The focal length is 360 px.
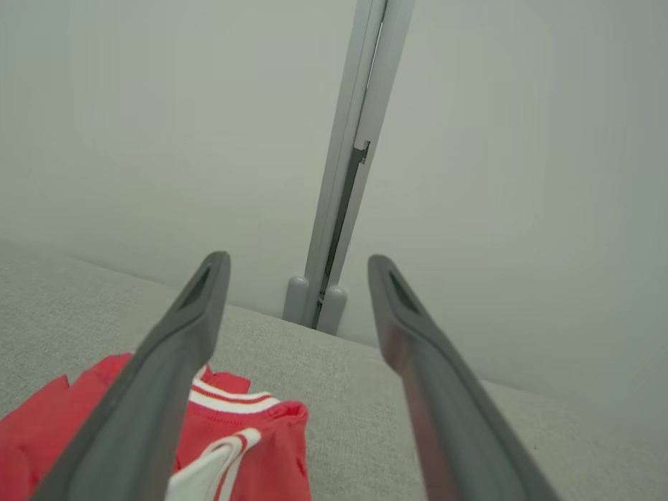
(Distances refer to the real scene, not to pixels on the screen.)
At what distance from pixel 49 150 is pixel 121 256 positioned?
0.240 m

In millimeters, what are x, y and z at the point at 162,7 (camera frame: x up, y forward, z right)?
(350, 472, -246)

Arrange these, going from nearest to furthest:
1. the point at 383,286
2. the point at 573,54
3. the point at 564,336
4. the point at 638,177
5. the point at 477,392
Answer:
the point at 477,392 < the point at 383,286 < the point at 573,54 < the point at 638,177 < the point at 564,336

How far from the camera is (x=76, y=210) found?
0.665m

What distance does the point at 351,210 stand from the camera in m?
0.564

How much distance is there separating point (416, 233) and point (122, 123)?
52.1 cm

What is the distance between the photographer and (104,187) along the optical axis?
0.626 metres

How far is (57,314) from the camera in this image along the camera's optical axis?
11.50 inches

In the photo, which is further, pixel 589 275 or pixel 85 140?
pixel 85 140

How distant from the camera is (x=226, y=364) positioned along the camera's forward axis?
0.949 feet

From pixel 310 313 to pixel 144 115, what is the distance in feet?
1.475

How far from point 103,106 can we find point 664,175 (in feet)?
2.682

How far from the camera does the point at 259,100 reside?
1.669ft

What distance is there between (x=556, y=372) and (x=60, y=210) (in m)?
0.982

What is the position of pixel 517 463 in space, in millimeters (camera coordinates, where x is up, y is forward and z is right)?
(-33, 57, 29)

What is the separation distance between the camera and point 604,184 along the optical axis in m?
0.474

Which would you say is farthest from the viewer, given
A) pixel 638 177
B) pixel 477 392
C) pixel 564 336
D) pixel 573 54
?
pixel 564 336

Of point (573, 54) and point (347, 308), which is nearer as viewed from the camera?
point (573, 54)

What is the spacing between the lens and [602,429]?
0.332m

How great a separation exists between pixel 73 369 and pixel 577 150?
0.588m

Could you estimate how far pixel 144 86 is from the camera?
1.729ft

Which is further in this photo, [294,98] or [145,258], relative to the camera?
[145,258]

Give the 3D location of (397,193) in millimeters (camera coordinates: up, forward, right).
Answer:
(86, 536, 94)
